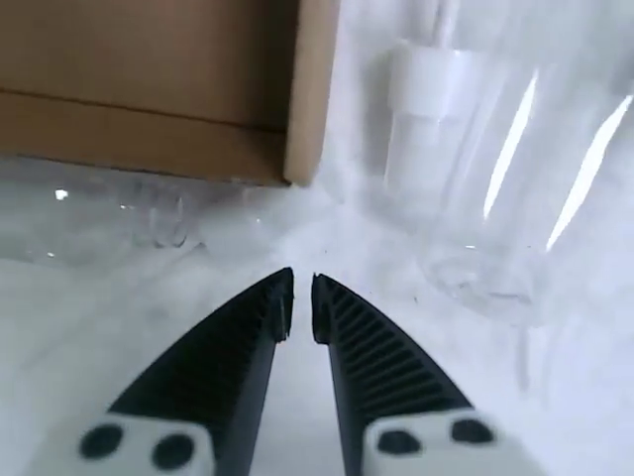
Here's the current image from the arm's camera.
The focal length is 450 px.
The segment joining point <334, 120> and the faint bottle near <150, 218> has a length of 7.7 cm.
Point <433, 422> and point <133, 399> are 5.7 cm apart.
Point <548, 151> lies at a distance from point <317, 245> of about 8.8 cm.
